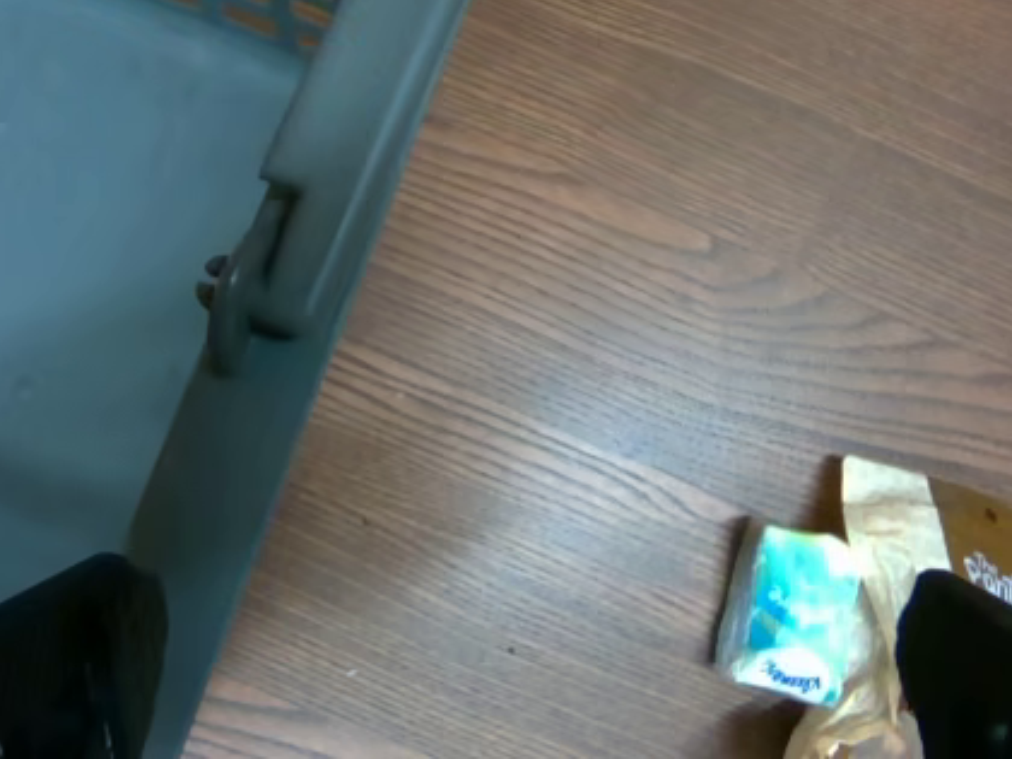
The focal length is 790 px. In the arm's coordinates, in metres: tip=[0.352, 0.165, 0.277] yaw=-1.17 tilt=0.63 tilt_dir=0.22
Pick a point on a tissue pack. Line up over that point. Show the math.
Tissue pack: pixel (796, 610)
Spot straight below the gripper: (445, 491)
Error right in the picture ≈ 0.157 m
Error up in the picture ≈ -0.051 m
Picture right, in the arm's axes = (cos(yaw), sin(yaw)) = (cos(-1.17), sin(-1.17)) = (0.390, -0.921)
Picture up, in the arm's axes = (-sin(yaw), cos(yaw)) = (0.921, 0.390)
Move = error right * picture right + error up * picture up = 0.157 * (0.390, -0.921) + (-0.051) * (0.921, 0.390) = (0.014, -0.164) m
Goal = tip + move = (0.352, 0.165) + (0.014, -0.164) = (0.366, 0.001) m
Distance to move = sqrt(0.014^2 + (-0.164)^2) = 0.165 m
Lined up already (within 0.02 m)? 0.165 >= 0.02, so no
